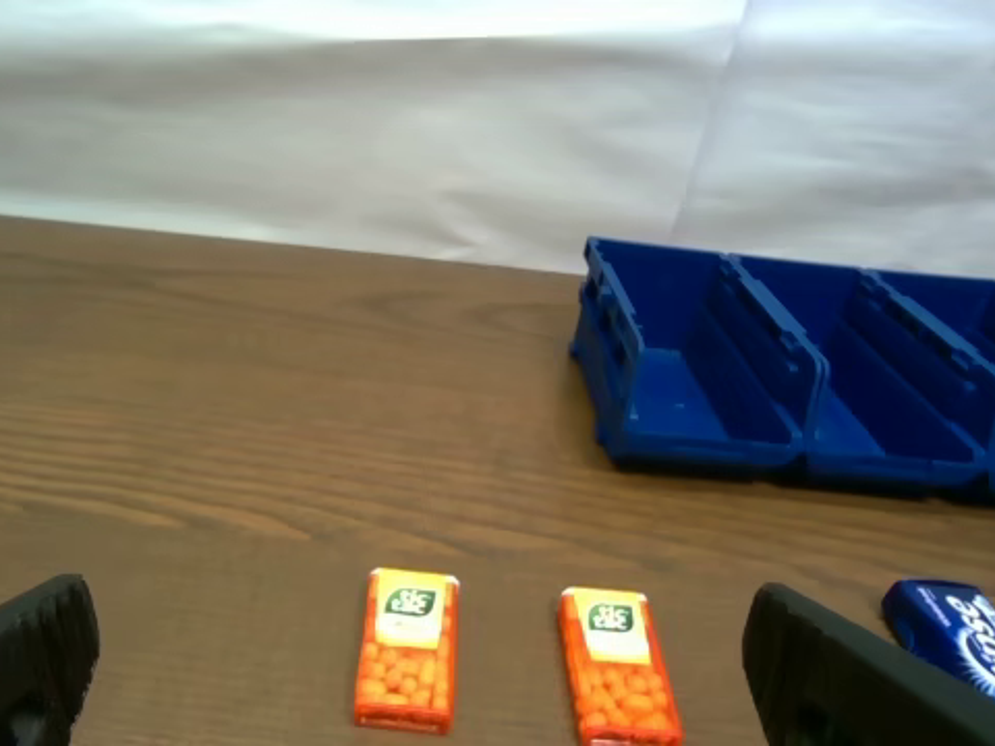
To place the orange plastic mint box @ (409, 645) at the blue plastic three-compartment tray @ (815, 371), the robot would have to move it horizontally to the right in the image.
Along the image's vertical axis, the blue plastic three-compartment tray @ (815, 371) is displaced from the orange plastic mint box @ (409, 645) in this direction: up.
